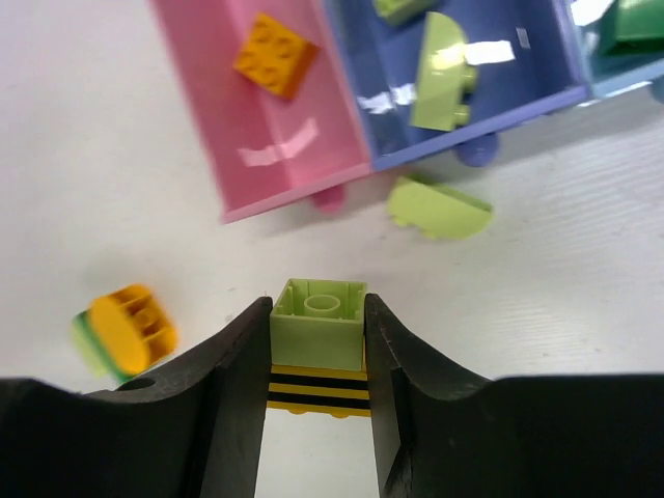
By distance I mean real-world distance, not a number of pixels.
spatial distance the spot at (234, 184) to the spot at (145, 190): 0.133 metres.
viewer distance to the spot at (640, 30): 0.150 metres.
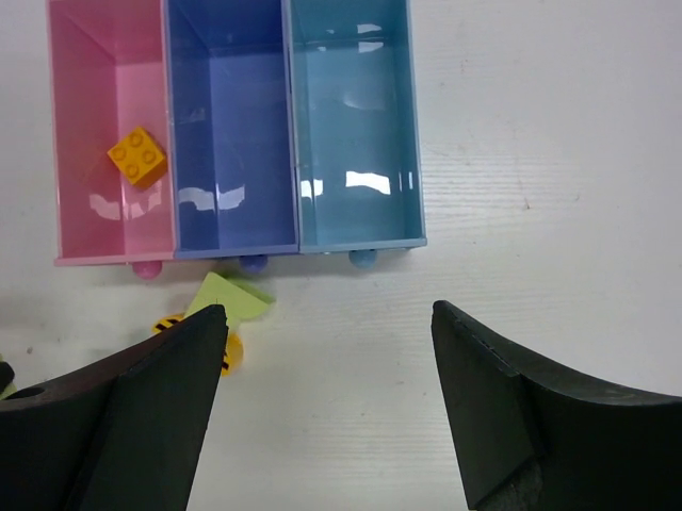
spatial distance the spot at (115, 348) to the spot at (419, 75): 0.315 metres.
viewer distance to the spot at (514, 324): 0.313 metres.
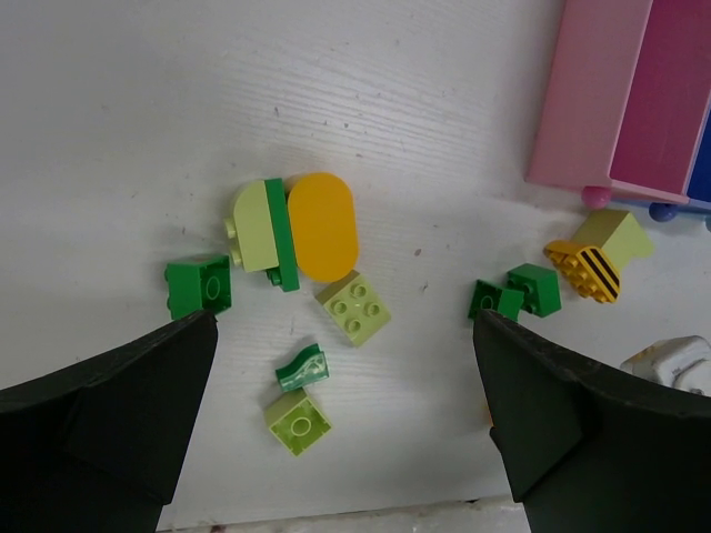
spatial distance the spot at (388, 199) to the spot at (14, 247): 0.212 metres.
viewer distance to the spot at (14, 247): 0.223 metres.
